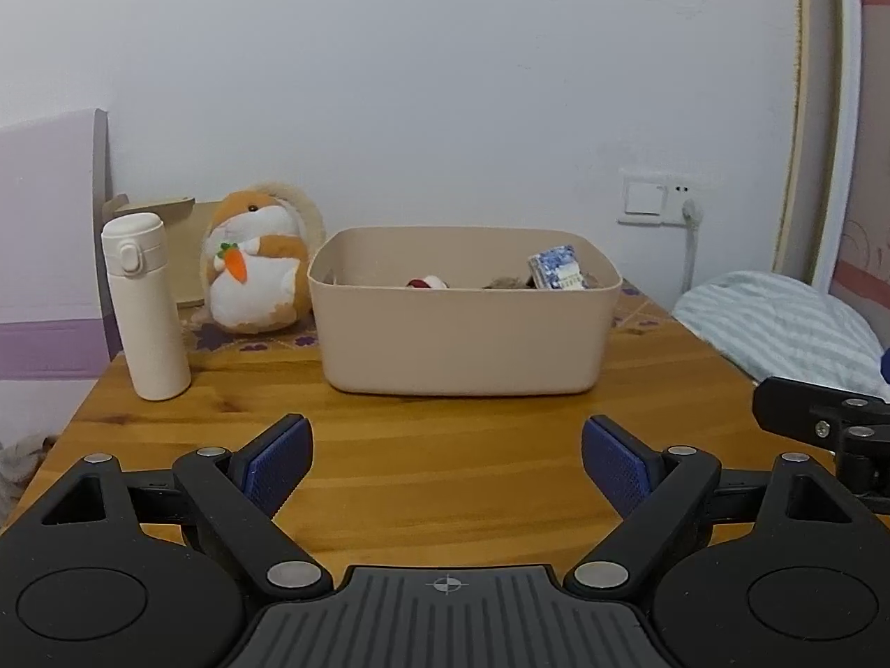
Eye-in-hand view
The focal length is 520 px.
Q: Using only one horizontal arrow key, which one, left or right, walks a crosshair from the blue-and-white packet at (556, 269) onto the white flask?
A: left
Q: To help a person at the camera spot the blue-and-white packet at (556, 269), should I tell them it's left or right of the white flask?
A: right
